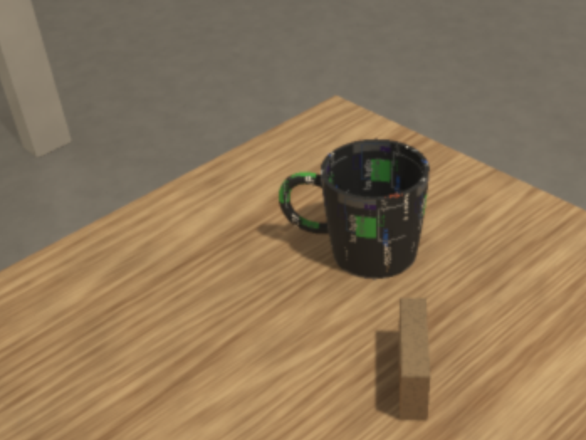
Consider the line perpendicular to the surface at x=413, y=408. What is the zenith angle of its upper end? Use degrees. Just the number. 90
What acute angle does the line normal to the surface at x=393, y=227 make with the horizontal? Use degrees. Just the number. 4
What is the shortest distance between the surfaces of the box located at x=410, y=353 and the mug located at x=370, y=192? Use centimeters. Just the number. 6.9
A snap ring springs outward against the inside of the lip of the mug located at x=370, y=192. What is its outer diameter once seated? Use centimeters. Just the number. 7.8
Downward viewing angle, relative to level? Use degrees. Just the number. 37
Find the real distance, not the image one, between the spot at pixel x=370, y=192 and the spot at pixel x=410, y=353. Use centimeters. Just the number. 20.2
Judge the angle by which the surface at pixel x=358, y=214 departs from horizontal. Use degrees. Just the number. 87
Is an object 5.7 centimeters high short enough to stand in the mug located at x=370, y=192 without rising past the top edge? yes
